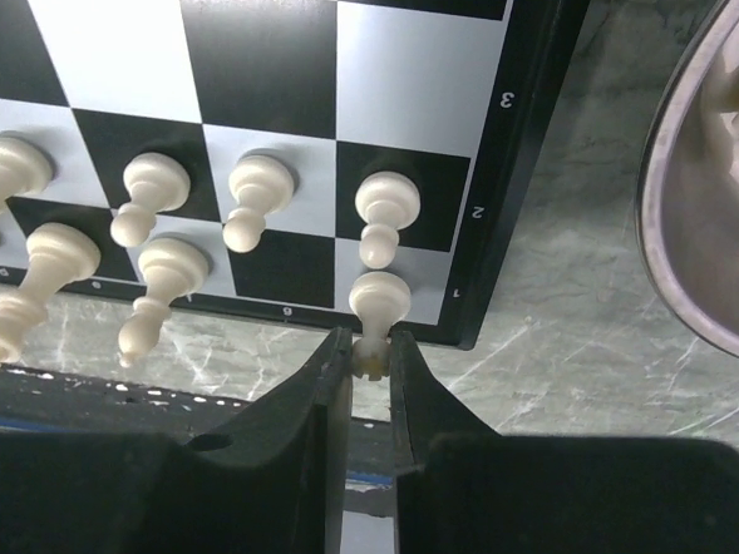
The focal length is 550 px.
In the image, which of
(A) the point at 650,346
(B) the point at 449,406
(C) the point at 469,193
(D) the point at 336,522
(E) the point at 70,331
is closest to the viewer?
(B) the point at 449,406

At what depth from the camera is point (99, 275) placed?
0.578 ft

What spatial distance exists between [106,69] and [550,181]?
0.11 metres

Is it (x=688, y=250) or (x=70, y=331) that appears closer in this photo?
(x=688, y=250)

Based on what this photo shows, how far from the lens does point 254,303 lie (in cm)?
17.7

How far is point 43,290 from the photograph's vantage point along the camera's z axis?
153 millimetres

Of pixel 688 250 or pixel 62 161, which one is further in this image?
pixel 62 161

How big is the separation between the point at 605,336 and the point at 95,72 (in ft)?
0.57

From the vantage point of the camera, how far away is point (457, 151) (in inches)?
4.89

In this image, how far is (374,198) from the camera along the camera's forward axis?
0.429 feet

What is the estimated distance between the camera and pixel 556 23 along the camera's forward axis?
0.330 feet

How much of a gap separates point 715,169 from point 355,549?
1.148 feet

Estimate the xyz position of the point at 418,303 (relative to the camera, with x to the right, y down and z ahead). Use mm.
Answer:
(15, 8, 166)

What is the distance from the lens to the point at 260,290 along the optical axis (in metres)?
0.17

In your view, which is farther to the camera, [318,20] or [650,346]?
[650,346]

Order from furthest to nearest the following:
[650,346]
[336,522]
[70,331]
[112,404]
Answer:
[112,404] > [70,331] > [650,346] > [336,522]

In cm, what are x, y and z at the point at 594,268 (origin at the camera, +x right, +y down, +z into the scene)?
(7.1, -0.3, 16.8)

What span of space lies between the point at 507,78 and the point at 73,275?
0.435 ft

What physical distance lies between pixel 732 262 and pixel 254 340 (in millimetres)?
169

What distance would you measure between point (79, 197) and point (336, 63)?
0.09 m

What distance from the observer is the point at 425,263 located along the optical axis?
153 millimetres

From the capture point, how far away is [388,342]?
13.8 cm

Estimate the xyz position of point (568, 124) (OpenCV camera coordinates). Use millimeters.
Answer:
(50, -38, 132)
